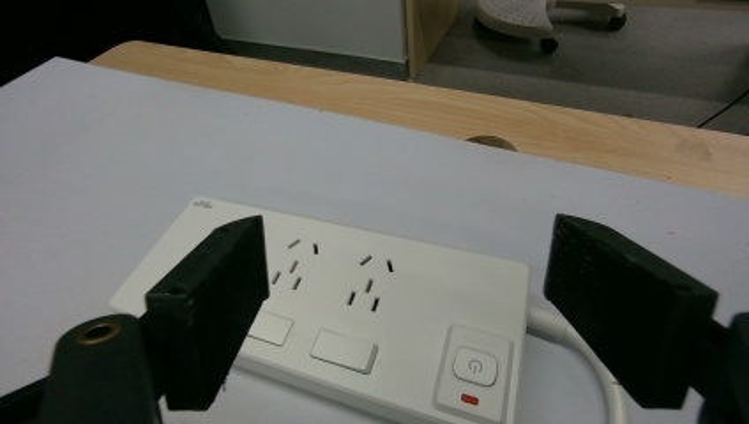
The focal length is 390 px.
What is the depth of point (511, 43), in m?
1.641
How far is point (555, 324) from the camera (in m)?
0.189
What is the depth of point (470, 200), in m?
0.261
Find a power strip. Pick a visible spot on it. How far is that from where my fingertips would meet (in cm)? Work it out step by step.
Where the fingertips would meet: at (404, 234), depth ≈ 11.2 cm
Power strip: at (389, 331), depth ≈ 18.0 cm
Ahead = object depth - fingertip depth = 18.0 - 11.2 = 6.8 cm
Right of the fingertips ≈ -0.1 cm
Down from the fingertips ≈ 5.0 cm
Straight-line distance = √(ahead² + right² + down²) = √(6.8² + (-0.1)² + 5.0²) = 8.4 cm
